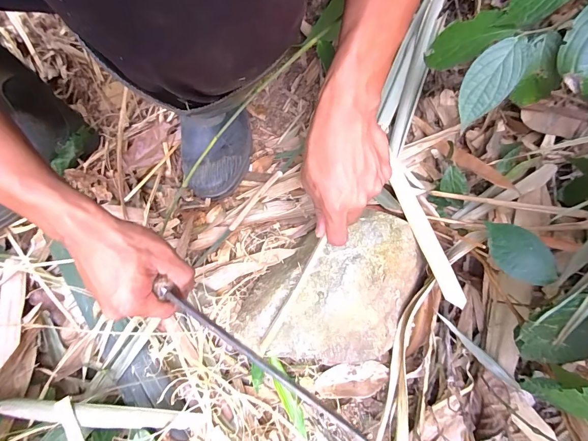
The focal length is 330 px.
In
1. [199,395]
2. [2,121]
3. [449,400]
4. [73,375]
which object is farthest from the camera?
[73,375]

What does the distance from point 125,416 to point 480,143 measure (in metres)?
0.556

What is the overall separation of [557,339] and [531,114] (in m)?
0.256

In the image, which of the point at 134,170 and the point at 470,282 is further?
the point at 134,170

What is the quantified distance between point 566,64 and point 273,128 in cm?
36.8

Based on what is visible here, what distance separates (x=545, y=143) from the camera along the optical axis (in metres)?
0.386

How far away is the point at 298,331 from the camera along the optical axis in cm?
36.9

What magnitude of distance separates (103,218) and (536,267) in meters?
0.397

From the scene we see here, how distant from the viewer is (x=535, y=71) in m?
0.289

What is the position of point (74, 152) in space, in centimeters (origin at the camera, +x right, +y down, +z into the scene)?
(-33.0, -10.3, 49.0)

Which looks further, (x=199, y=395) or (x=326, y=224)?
(x=199, y=395)

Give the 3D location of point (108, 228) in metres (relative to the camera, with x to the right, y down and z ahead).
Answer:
(-0.168, 0.008, 0.295)

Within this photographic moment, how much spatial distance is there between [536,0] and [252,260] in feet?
1.286

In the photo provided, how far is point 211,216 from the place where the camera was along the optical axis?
47.9 centimetres

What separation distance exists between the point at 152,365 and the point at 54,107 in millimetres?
395

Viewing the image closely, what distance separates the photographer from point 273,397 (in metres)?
0.428

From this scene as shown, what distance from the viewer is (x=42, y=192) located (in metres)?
0.277

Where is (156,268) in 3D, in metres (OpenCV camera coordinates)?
(-0.129, 0.045, 0.306)

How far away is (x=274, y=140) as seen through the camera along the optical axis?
516 mm

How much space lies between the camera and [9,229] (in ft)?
1.597

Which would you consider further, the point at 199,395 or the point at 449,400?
the point at 199,395

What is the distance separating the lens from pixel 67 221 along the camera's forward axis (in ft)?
0.935

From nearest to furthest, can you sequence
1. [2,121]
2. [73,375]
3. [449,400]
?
[2,121], [449,400], [73,375]
